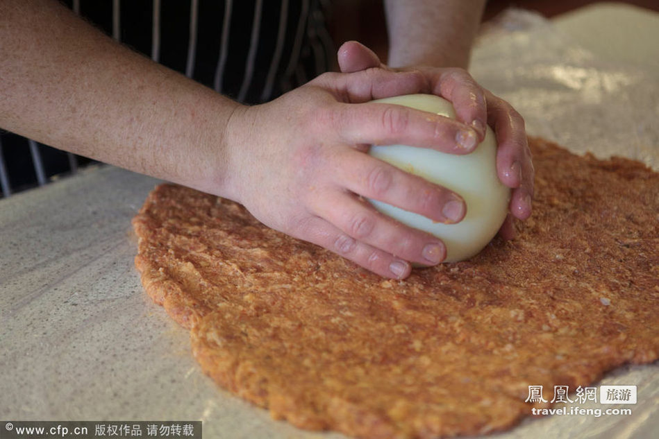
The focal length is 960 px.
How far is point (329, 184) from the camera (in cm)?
68.8
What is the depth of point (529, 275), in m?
0.719
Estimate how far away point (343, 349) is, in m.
0.652
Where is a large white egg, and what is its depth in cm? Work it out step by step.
Location: (452, 177)
Opposite edges: (399, 97), (487, 244)
Size in pixels = √((487 − 399)² + (244 − 97)²) = 171 px
True size ≈ 12.5 cm
Distance = focal length × true size / size in pixels = 960 × 12.5 / 171 = 70.2 cm
